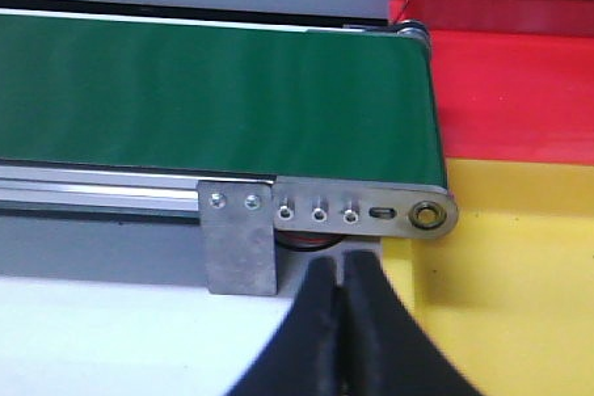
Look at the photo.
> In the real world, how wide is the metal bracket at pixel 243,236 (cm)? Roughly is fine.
3
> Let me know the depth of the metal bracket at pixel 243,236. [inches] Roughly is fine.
12
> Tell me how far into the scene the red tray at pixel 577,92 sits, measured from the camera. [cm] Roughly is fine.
49
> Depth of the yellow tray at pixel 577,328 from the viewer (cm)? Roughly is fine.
30
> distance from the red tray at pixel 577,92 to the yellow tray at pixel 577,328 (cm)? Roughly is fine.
23
